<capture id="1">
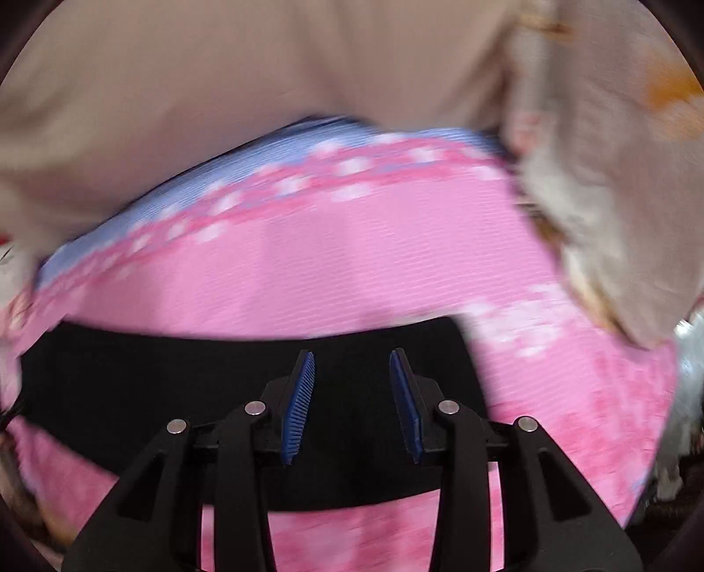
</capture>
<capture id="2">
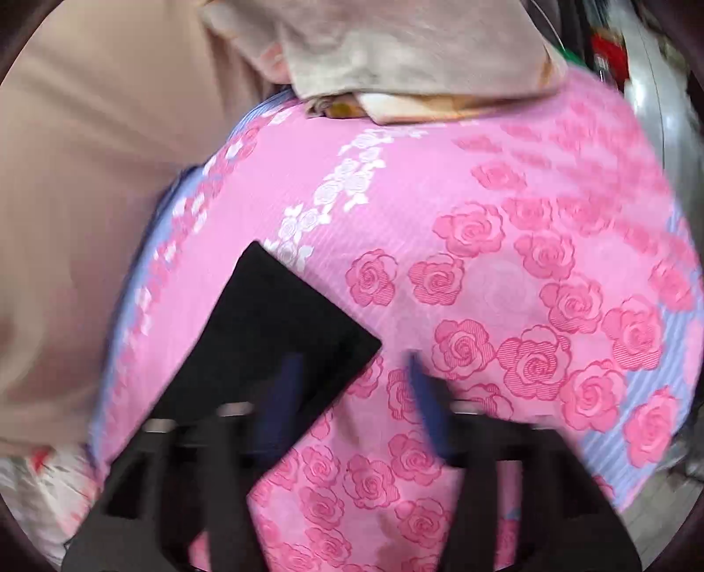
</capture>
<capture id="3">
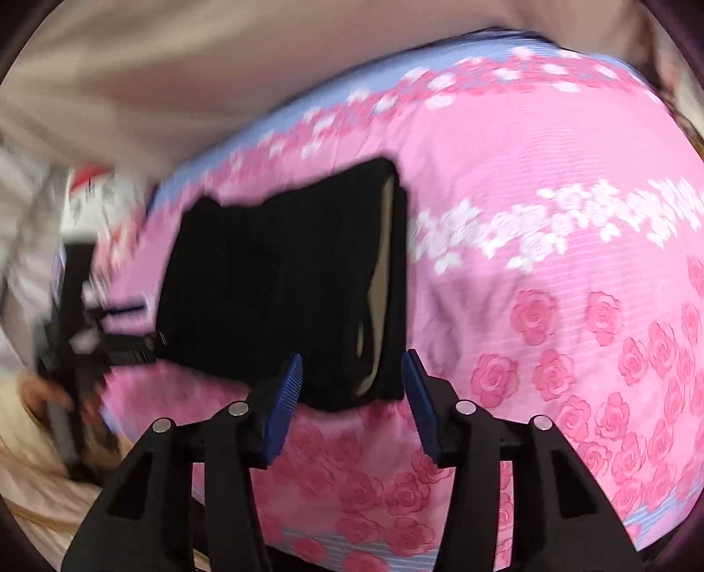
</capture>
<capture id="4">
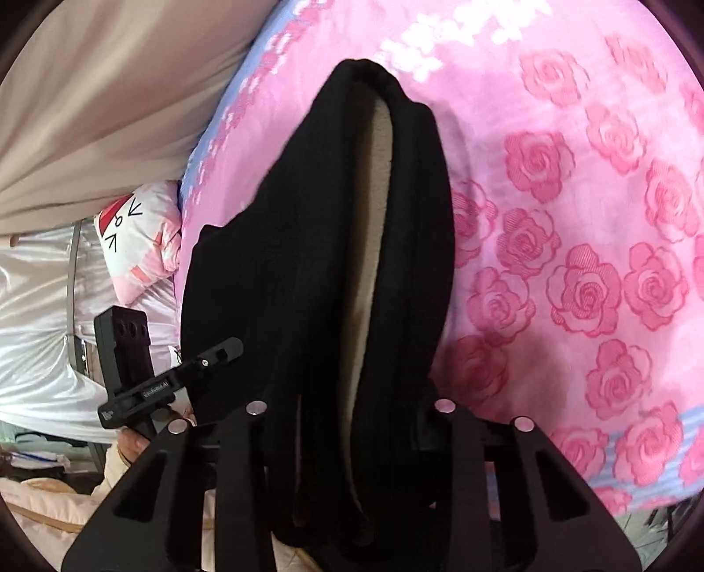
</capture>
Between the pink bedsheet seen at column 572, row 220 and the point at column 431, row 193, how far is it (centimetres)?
5.8
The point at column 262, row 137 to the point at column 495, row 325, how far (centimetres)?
33.2
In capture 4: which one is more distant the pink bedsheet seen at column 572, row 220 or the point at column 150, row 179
point at column 150, row 179
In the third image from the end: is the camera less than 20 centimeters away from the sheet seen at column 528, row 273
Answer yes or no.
yes
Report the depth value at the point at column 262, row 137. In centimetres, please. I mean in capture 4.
29.5
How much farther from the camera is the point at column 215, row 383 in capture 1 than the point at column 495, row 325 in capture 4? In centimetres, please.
12.6
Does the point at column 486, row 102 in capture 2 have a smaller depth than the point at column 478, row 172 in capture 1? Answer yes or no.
yes
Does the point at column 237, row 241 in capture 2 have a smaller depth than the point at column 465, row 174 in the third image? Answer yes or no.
no
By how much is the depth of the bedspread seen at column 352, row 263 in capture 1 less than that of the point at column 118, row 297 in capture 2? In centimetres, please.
13.0
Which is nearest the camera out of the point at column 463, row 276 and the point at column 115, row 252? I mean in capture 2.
point at column 463, row 276
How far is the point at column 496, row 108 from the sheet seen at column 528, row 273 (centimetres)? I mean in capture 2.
15.2
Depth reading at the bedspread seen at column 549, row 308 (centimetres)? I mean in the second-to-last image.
12.6
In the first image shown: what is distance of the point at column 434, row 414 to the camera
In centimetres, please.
7.6
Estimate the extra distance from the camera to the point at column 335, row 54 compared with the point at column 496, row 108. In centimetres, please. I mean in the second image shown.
3.1
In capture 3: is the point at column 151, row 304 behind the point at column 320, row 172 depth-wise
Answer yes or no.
yes
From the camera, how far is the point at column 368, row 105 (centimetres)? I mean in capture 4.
10.6
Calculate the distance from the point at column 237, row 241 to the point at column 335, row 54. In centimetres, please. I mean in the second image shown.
22.0
